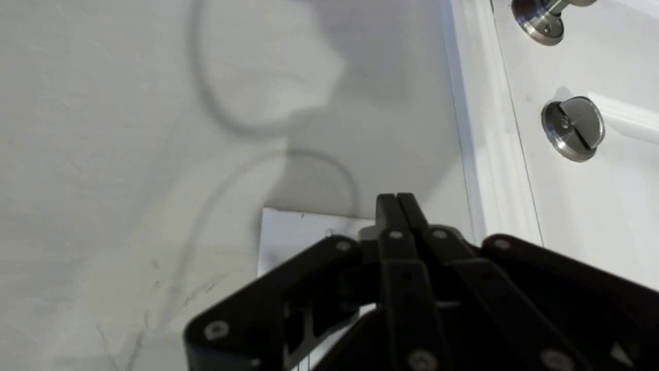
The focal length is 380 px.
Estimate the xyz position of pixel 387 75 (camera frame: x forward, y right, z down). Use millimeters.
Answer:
(288, 43, -85)

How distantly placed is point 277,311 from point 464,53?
292 mm

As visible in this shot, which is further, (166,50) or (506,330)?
(166,50)

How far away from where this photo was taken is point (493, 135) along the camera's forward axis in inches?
11.74

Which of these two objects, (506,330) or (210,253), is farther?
(210,253)

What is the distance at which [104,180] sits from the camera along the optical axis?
194 mm

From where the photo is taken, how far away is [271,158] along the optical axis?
0.230 meters

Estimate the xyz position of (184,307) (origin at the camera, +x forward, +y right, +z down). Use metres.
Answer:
(0.186, -0.072, 0.059)

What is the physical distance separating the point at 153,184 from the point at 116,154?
25 mm

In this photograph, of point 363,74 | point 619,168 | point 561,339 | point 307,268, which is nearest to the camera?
point 561,339

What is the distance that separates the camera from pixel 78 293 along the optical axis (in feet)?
0.569

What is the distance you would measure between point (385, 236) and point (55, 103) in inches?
7.40

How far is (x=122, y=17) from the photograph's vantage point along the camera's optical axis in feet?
0.746

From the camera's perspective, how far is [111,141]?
0.202 meters

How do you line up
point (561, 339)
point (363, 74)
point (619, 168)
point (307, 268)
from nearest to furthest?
point (561, 339), point (307, 268), point (363, 74), point (619, 168)

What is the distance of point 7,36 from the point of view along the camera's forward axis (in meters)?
0.201

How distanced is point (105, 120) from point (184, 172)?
0.163 ft

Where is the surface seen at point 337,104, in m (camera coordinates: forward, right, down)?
(0.262, 0.005, -0.058)

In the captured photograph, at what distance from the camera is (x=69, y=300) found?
171mm

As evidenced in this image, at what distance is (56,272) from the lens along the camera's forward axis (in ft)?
0.570

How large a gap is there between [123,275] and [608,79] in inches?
19.46

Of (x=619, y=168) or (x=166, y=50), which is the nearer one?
(x=166, y=50)

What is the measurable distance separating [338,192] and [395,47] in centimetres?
14.0
